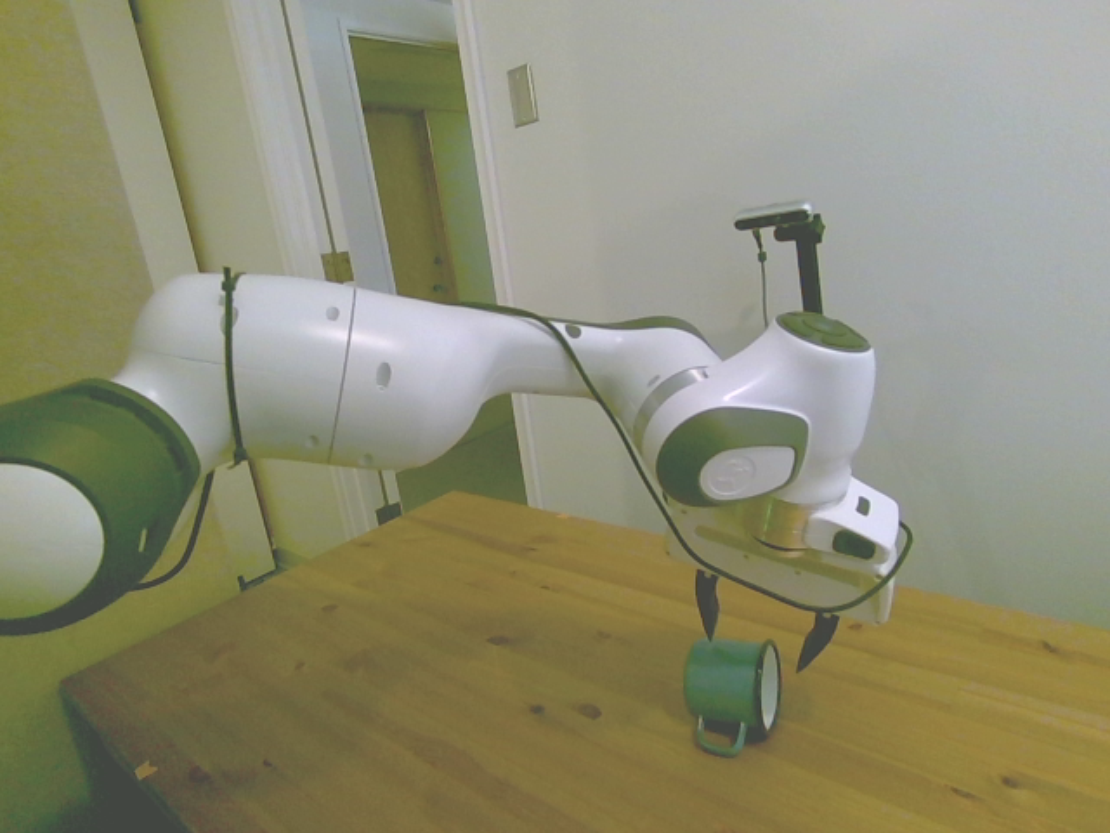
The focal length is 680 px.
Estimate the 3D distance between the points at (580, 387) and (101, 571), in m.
0.345
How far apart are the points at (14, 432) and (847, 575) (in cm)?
55.6
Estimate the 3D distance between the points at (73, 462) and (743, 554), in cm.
49.2
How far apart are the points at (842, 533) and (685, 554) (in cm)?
15.0
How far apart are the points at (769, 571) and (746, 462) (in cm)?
17.8
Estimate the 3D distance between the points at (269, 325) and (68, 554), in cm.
13.9
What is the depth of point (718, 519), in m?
0.591
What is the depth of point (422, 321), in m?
0.391
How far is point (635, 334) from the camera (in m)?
0.547
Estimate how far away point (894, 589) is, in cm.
53.7
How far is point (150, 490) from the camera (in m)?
0.314
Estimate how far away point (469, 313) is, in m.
0.447
